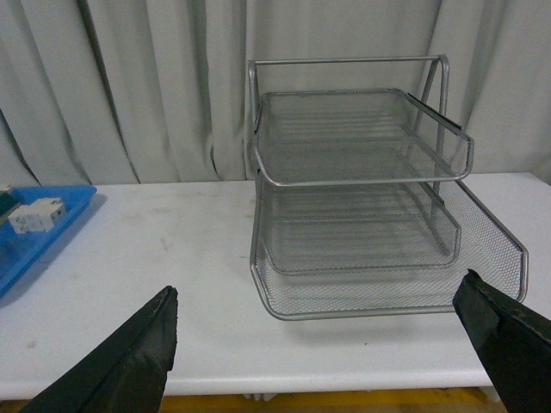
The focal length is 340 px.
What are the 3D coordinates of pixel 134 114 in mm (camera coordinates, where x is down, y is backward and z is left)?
(-188, -670, 277)

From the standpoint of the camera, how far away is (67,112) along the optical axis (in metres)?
0.657

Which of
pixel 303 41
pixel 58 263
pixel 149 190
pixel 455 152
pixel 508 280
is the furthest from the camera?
pixel 149 190

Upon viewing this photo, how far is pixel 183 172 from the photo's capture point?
2.452 ft

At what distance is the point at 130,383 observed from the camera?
0.238 ft

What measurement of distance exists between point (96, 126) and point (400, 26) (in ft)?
2.009

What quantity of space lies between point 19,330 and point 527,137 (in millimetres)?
923

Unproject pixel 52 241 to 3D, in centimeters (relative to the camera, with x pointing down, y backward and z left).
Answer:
(5.3, -58.2, 38.2)

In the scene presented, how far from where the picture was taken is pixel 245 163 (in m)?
0.732

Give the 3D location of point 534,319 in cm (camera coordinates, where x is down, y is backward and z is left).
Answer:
(2.5, -7.7, -5.8)

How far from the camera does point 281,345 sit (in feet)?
1.302

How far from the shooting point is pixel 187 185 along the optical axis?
753 mm

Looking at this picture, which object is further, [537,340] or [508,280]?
[508,280]

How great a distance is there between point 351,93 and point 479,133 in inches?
10.55

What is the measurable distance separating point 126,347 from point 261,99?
66.4cm

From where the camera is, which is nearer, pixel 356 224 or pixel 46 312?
pixel 46 312

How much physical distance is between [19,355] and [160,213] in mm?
316

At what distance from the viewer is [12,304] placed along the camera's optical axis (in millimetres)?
466

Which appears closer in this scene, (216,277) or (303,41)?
(216,277)

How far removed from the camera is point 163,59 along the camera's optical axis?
1.969ft

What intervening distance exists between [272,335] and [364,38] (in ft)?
1.808

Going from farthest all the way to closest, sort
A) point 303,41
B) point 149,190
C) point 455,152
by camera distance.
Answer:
1. point 149,190
2. point 303,41
3. point 455,152

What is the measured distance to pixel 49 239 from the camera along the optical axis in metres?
0.571
